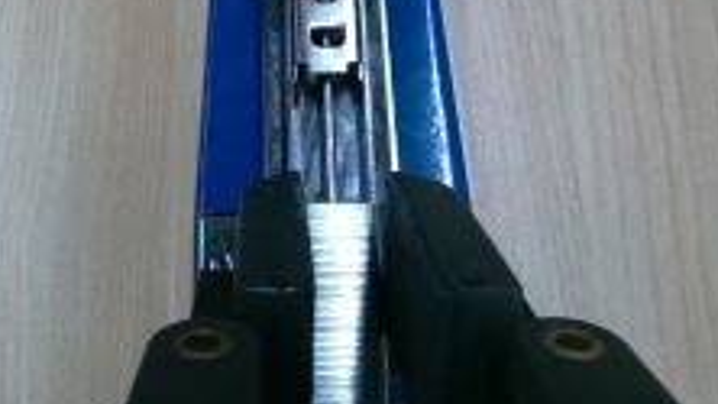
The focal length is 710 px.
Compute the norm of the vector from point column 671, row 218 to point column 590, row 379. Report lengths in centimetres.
About 10.1 cm.

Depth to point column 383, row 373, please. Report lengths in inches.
About 3.8 in.

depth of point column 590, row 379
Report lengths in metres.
About 0.067 m.

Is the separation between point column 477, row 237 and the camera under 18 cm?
Yes.

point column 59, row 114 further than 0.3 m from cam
No.

